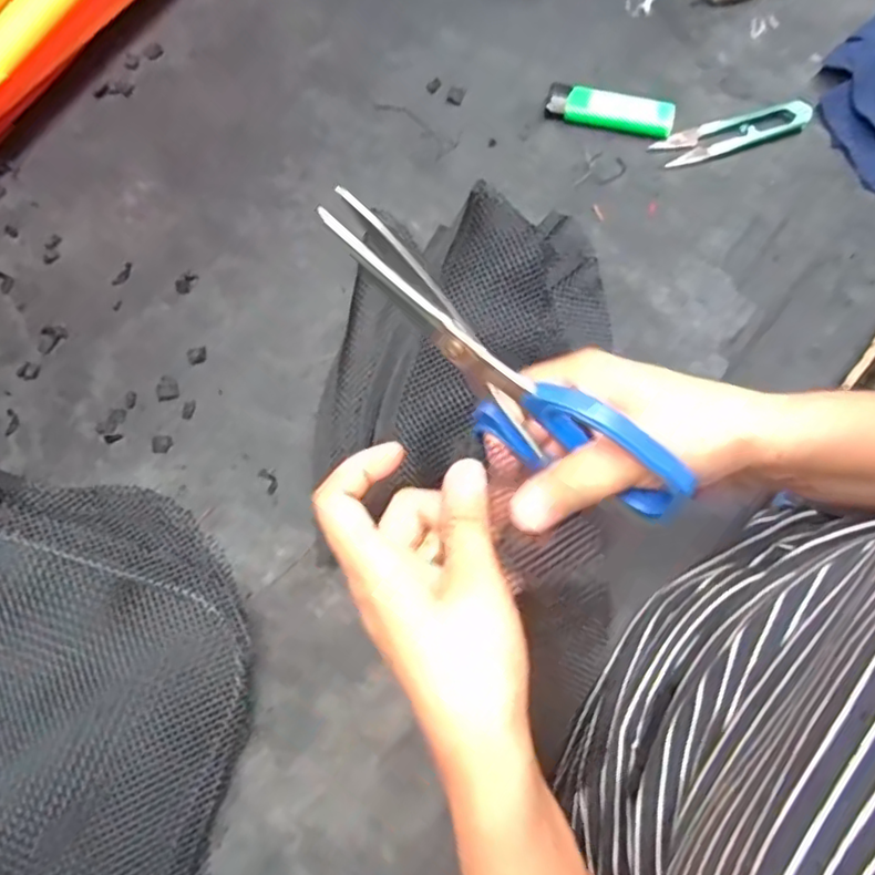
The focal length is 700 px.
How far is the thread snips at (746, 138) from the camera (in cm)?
45.1
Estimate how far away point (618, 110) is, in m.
0.45
